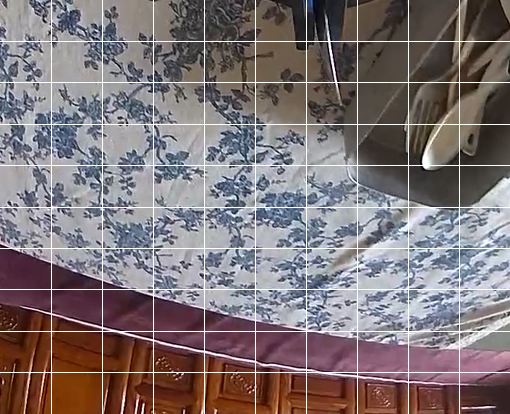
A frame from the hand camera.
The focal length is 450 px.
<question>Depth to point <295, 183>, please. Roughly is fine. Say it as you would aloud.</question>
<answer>forty-one centimetres</answer>
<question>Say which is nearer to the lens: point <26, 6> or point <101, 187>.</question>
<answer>point <26, 6></answer>
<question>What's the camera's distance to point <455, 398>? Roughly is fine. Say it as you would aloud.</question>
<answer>one hundred forty-five centimetres</answer>
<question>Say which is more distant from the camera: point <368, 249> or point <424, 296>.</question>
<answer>point <424, 296></answer>
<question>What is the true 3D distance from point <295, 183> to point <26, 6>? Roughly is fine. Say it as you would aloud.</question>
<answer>twenty-eight centimetres</answer>
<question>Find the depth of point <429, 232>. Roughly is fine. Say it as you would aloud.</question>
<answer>forty-five centimetres</answer>
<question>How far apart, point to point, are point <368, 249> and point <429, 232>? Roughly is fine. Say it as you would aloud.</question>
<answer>seven centimetres</answer>
